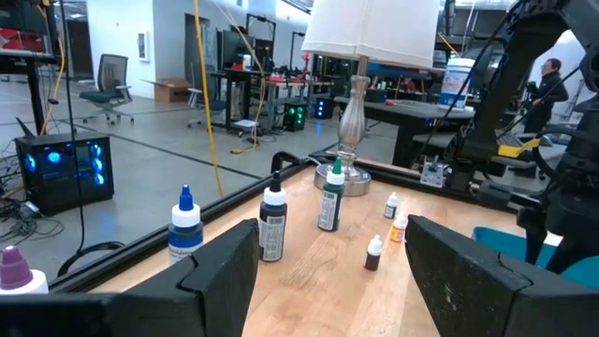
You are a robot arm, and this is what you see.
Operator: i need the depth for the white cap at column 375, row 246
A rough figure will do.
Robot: 0.40 m
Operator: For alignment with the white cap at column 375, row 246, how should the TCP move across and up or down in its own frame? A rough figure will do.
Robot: Right: 0.09 m, down: 0.18 m
